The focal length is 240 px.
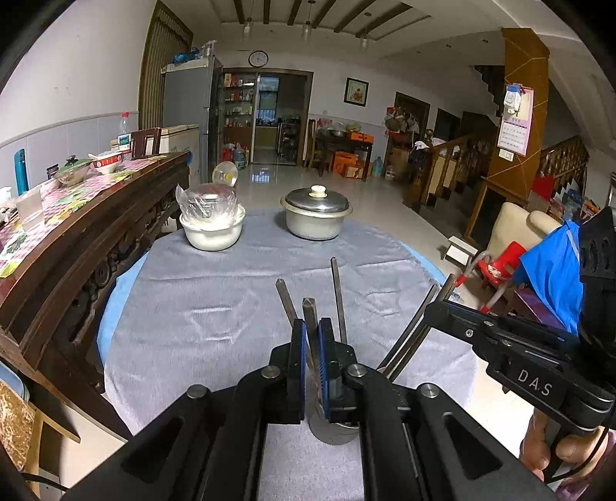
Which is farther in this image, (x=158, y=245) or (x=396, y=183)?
(x=396, y=183)

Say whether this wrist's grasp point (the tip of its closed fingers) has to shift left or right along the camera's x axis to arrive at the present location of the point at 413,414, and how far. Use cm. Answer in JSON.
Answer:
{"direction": "right", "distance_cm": 3.6}

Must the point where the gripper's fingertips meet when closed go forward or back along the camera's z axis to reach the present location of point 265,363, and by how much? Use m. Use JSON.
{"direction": "forward", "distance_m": 0.217}

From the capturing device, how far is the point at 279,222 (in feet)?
2.539

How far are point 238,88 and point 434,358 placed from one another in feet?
16.132

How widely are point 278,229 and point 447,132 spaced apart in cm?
586.1

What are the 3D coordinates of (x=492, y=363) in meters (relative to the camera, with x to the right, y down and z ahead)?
(0.094, 0.050, 0.084)

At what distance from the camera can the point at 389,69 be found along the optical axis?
3.392 metres

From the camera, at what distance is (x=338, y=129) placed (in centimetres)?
393.5

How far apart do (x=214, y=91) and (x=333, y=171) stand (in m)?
2.645

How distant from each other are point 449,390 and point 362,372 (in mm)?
383

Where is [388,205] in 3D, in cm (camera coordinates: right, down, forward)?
(112.8, -81.9, 306.3)

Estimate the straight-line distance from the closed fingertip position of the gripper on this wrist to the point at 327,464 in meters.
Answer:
0.242

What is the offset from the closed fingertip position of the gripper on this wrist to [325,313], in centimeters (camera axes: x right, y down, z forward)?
(3.6, 6.1, 32.5)

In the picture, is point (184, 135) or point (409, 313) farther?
point (184, 135)

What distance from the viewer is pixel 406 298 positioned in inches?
20.47

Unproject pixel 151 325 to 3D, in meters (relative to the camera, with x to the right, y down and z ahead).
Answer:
(-0.289, 0.113, 0.362)

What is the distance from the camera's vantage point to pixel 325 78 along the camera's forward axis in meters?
3.499

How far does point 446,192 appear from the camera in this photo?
297.0 cm

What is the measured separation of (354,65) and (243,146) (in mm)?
2776

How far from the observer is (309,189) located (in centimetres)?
70.6

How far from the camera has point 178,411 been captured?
0.057 meters

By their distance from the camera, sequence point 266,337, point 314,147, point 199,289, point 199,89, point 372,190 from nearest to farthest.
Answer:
point 266,337
point 199,289
point 199,89
point 372,190
point 314,147

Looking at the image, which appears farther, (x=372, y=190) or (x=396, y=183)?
(x=396, y=183)

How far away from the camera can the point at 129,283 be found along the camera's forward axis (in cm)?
43.0

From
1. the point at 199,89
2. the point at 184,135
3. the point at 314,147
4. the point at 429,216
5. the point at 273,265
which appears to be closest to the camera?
the point at 273,265

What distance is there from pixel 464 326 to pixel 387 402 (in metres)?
0.093
